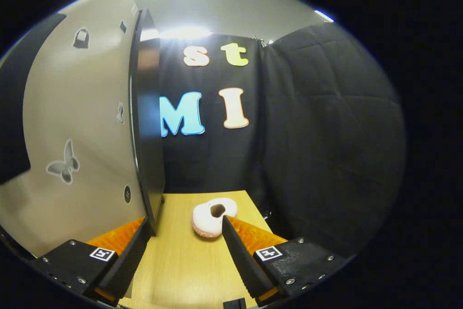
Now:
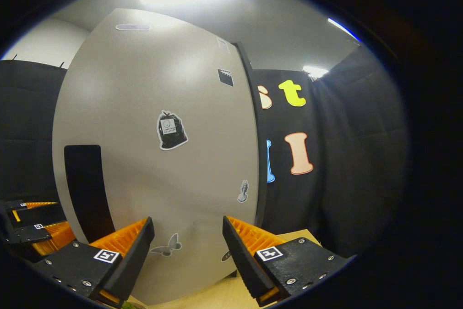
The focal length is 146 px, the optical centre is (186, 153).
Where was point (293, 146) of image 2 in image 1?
[227, 100]
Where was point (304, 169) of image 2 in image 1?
[238, 124]
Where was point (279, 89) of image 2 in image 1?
[220, 50]
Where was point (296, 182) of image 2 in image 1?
[230, 136]
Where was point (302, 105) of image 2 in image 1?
[243, 64]
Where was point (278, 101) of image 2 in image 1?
[217, 60]
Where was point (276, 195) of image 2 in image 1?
[208, 148]
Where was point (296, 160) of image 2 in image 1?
[230, 114]
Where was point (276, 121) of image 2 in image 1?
[211, 77]
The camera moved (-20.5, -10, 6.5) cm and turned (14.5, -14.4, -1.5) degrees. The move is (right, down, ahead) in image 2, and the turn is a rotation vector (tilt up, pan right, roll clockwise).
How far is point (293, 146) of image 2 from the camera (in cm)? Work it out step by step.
In image 1: (227, 100)
Lens distortion: too large to triangulate
Depth ≈ 73.6 cm
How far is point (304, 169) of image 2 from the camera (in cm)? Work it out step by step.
In image 1: (238, 124)
Lens distortion: too large to triangulate
Depth ≈ 68.0 cm
